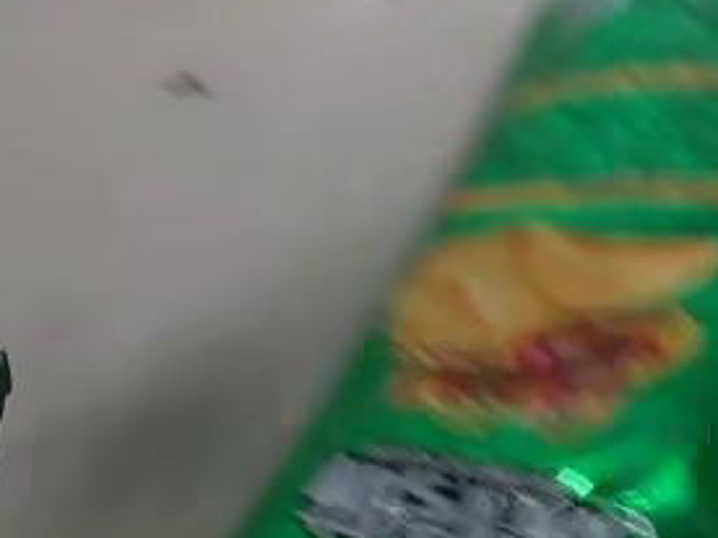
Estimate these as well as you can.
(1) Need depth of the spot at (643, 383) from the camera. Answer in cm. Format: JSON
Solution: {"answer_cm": 13.4}
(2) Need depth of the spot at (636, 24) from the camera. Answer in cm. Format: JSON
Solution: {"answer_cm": 18.4}
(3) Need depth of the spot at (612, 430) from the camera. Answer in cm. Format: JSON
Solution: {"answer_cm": 13.1}
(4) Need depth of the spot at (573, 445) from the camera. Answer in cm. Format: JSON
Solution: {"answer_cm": 13.1}
